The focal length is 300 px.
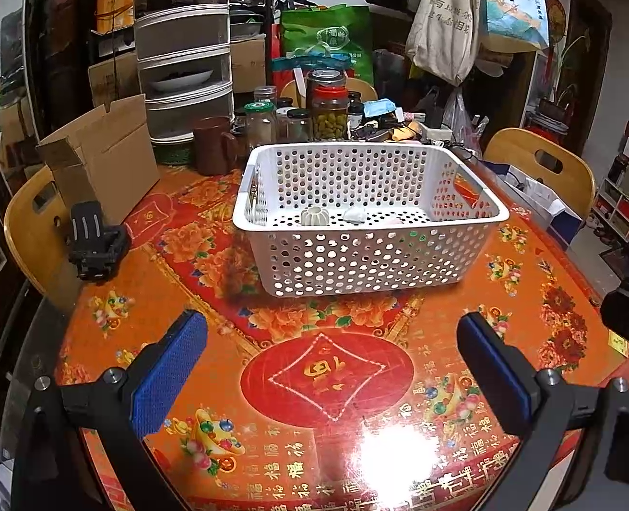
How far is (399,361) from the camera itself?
29.9 cm

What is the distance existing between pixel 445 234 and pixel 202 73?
0.630 meters

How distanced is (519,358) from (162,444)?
303mm

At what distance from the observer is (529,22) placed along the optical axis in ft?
1.661

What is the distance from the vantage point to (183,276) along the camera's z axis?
386 millimetres

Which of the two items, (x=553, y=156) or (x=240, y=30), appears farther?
(x=240, y=30)

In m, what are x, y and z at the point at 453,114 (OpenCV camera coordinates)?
(0.490, -0.492, 0.873)

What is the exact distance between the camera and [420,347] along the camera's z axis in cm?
30.9

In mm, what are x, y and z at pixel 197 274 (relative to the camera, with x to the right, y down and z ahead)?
(-162, 29, 389)

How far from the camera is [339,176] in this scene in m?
0.456

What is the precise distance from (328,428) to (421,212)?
378 millimetres

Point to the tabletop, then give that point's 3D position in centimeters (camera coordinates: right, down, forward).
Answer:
(340, 379), at (2.6, 12.9, 28.7)

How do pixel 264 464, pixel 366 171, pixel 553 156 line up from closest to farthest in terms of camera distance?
pixel 264 464 < pixel 366 171 < pixel 553 156

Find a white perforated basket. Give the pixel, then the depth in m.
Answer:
[369, 217], 0.471 m

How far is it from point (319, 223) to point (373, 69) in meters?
1.002

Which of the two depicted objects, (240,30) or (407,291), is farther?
(240,30)

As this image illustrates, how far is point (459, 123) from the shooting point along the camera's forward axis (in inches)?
34.45

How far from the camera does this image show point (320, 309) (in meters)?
0.353

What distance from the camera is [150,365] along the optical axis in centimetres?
7.6
